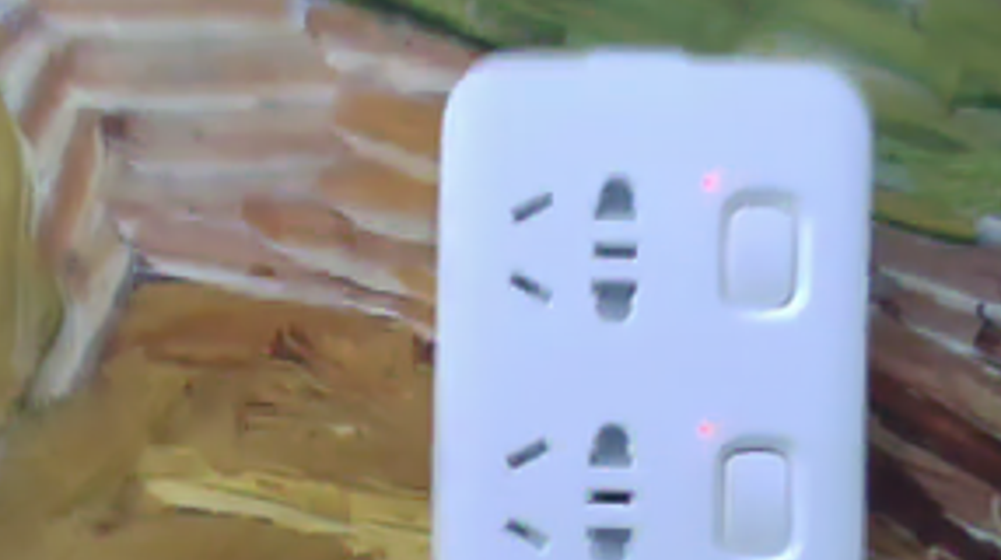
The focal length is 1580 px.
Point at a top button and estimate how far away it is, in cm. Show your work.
Location: (761, 222)
Endpoints: (759, 201), (759, 306)
Size in the image = 306 - 201 = 105 px
Real size ≈ 1.8 cm
Depth = focal length · real size / size in the image = 1580 · 1.8 / 105 = 27.1 cm
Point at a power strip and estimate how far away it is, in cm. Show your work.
Location: (652, 169)
Endpoints: (434, 520), (861, 522)
Size in the image = √((861 - 434)² + (522 - 520)²) = 427 px
Real size ≈ 7.3 cm
Depth = focal length · real size / size in the image = 1580 · 7.3 / 427 = 27.0 cm
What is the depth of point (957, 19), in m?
0.298
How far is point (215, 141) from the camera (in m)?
0.295
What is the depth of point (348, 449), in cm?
29.5
